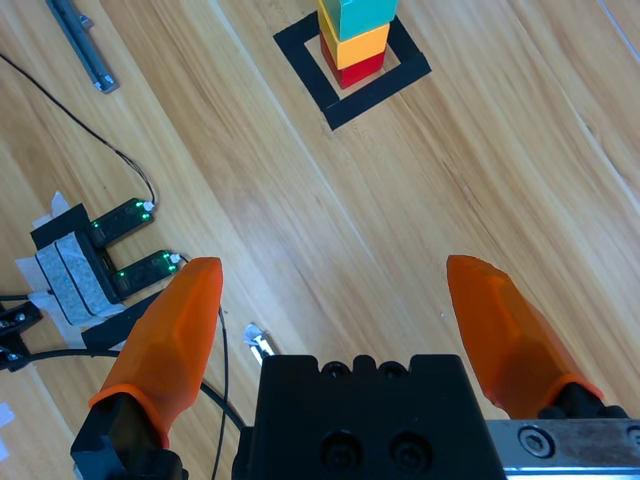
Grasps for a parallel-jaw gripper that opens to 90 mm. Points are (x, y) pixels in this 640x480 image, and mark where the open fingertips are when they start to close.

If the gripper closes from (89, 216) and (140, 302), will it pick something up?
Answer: Yes

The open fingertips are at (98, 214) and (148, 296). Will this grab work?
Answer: Yes

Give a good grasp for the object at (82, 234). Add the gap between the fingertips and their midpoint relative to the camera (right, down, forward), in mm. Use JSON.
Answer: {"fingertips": [[92, 216], [138, 305]], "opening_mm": 90, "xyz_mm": [-182, 11, 347]}

